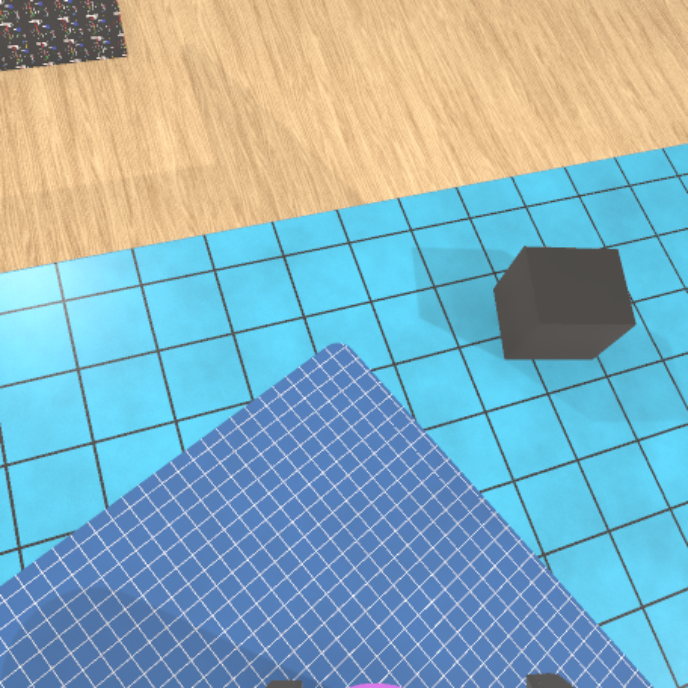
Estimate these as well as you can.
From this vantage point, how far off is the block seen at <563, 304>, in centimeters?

37.8

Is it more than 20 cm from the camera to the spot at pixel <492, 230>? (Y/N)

Y

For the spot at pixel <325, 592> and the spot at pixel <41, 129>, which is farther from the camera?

spot at pixel <41, 129>

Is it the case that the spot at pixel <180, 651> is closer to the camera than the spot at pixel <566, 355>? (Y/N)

Y

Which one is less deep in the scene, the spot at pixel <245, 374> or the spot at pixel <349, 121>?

spot at pixel <245, 374>

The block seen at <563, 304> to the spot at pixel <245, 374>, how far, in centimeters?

18.4

